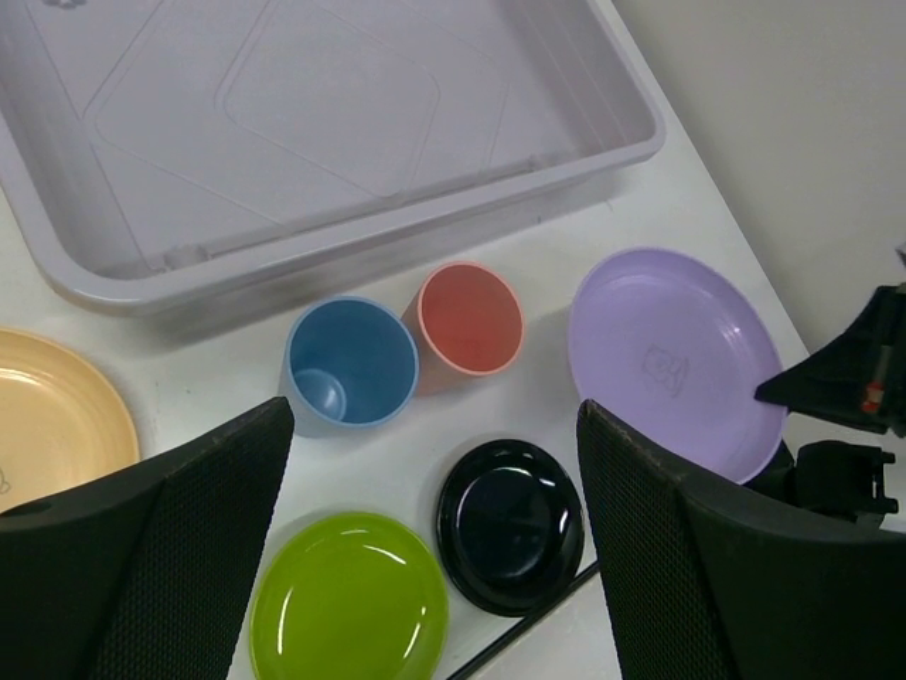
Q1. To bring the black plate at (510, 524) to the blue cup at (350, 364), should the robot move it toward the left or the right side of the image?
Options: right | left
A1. left

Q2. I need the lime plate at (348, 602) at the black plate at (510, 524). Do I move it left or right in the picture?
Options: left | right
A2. right

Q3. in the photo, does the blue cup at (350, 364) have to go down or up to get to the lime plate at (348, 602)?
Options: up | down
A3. down

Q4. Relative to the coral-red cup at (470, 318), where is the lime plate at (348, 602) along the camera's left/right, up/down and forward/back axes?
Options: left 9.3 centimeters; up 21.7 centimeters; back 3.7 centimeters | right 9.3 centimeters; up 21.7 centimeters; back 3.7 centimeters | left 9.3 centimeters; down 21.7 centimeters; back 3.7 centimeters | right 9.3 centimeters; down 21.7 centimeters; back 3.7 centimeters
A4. left 9.3 centimeters; down 21.7 centimeters; back 3.7 centimeters

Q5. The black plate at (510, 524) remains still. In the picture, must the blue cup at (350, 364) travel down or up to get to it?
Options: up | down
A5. down

